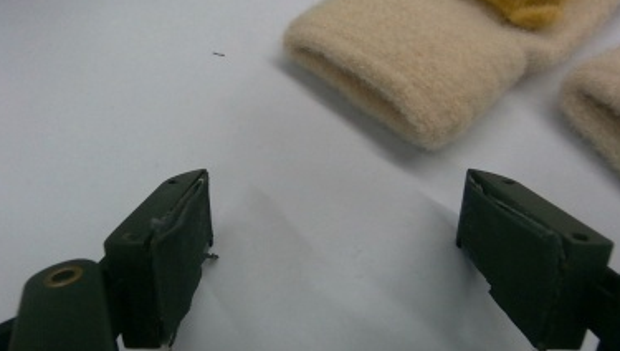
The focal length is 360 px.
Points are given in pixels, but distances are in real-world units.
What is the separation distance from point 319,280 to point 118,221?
0.063 meters

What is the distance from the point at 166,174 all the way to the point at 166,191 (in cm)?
4.1

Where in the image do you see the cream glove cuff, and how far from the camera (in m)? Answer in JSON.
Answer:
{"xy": [410, 90], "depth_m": 0.106}

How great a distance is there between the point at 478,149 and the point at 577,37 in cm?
5.9

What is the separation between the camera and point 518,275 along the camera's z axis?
0.231 ft

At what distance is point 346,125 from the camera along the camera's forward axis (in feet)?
0.413

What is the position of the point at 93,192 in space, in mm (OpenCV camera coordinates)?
(-69, 5, 112)

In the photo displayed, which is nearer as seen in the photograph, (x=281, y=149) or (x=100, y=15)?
(x=281, y=149)

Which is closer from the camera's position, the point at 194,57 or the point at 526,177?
the point at 526,177

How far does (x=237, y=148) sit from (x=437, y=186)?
6.6cm

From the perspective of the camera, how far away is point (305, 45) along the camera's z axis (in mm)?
124

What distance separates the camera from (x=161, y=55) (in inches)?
5.57

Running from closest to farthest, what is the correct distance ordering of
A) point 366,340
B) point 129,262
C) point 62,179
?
1. point 129,262
2. point 366,340
3. point 62,179

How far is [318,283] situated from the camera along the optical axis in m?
0.100

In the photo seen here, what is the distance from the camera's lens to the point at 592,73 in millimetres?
113

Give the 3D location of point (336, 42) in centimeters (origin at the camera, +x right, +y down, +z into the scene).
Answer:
(0.9, -4.3, 11.7)

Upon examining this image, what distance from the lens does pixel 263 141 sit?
122 mm

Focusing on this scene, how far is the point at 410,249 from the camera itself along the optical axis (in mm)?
105
